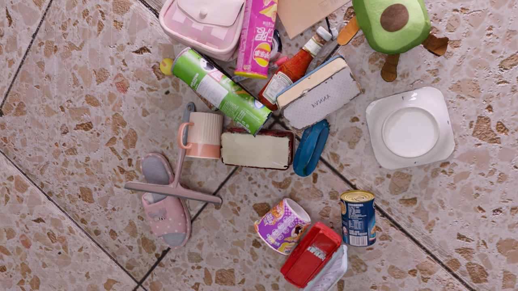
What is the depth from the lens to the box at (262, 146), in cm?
86.9
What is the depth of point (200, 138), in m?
0.84
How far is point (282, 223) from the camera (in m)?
0.83
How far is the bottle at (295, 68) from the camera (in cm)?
81.3
